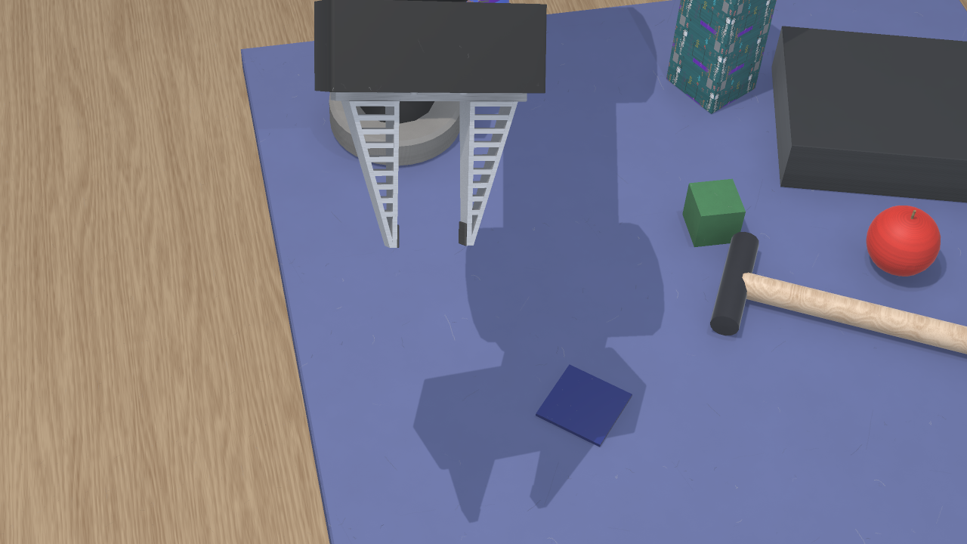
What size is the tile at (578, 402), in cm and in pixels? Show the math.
Real size: about 6.3 cm
Edge pixels: (552, 389), (615, 420)
Size in the image = sqrt((615 - 552)^2 + (420 - 389)^2) = 70 px
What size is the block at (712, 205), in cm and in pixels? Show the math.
Real size: about 6.1 cm
Edge pixels: (710, 181), (717, 244)
Size in the image = sqrt((717 - 710)^2 + (244 - 181)^2) = 63 px
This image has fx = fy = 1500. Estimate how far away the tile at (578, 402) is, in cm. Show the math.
Depth = focal length * real size / size in the image = 1500 * 6.3 / 70 = 135.0 cm
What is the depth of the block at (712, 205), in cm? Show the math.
Depth = focal length * real size / size in the image = 1500 * 6.1 / 63 = 145.2 cm
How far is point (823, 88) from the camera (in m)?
1.530
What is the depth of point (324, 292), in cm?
140.2
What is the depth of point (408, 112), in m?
1.496
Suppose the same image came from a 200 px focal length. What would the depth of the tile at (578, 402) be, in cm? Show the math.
Depth = focal length * real size / size in the image = 200 * 6.3 / 70 = 18.0 cm
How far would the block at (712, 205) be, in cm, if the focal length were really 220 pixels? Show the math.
Depth = focal length * real size / size in the image = 220 * 6.1 / 63 = 21.3 cm
